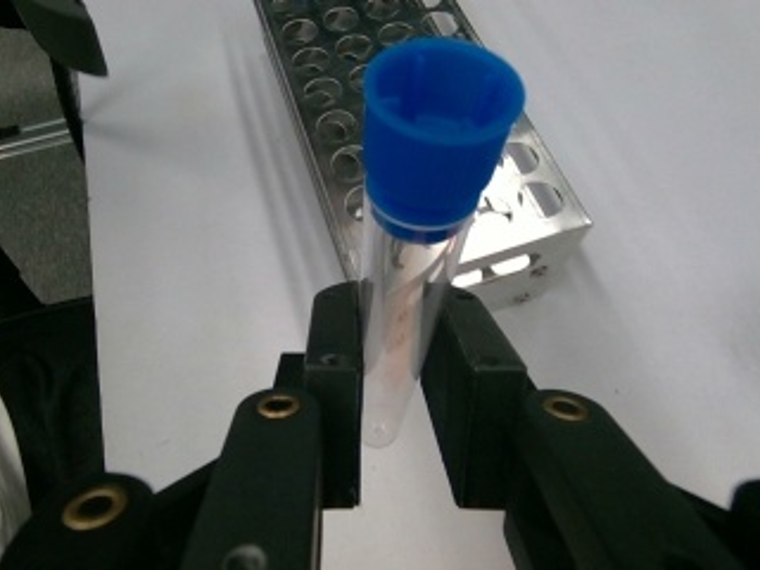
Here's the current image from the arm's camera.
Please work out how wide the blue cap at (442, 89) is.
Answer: 14 mm.
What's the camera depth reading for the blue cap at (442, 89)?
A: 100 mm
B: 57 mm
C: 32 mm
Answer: B: 57 mm
